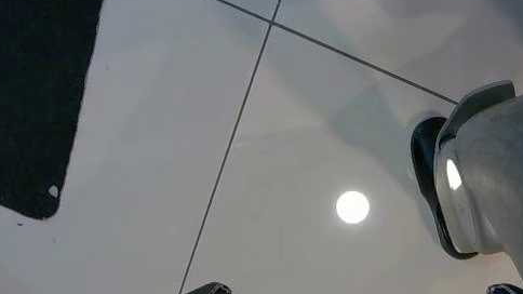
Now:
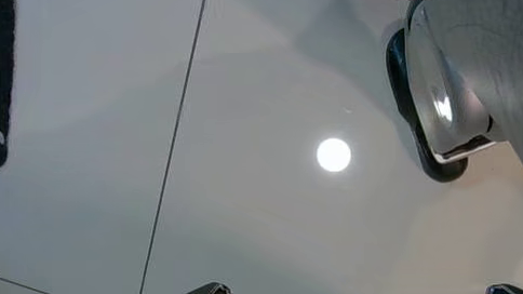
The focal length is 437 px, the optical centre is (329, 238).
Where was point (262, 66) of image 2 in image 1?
[296, 143]
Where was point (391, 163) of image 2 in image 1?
[410, 237]
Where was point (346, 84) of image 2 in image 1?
[371, 163]
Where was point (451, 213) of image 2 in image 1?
[465, 287]
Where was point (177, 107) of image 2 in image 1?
[216, 174]
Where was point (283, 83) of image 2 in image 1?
[314, 159]
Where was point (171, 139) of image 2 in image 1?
[207, 202]
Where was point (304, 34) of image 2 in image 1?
[336, 117]
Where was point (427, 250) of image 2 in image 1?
out of view
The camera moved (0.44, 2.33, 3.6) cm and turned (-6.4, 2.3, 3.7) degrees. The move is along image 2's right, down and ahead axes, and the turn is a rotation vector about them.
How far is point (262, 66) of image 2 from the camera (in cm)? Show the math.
In image 1: (296, 143)
Lens distortion: small
With the camera's turn undone = (296, 143) rotated by (6.4, -2.3, -3.7) degrees = (269, 93)
Disparity in y = 93 − 66 = 27 px
Pixels from centre = 93 − 238 = -145 px
Depth = (focal length × move down − pixels from centre × move ahead) ÷ disparity = (437 × 2.33 − (-145) × 3.6) ÷ 27 = (1018.21 − (-522)) ÷ 27 = 1540.21 ÷ 27 = 57.0 cm
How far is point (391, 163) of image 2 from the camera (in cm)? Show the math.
In image 1: (410, 237)
Lens distortion: small
With the camera's turn undone = (410, 237) rotated by (6.4, -2.3, -3.7) degrees = (391, 183)
Disparity in y = 183 − 163 = 20 px
Pixels from centre = 183 − 238 = -55 px
Depth = (focal length × move down − pixels from centre × move ahead) ÷ disparity = (437 × 2.33 − (-55) × 3.6) ÷ 20 = (1018.21 − (-198)) ÷ 20 = 1216.21 ÷ 20 = 60.8 cm
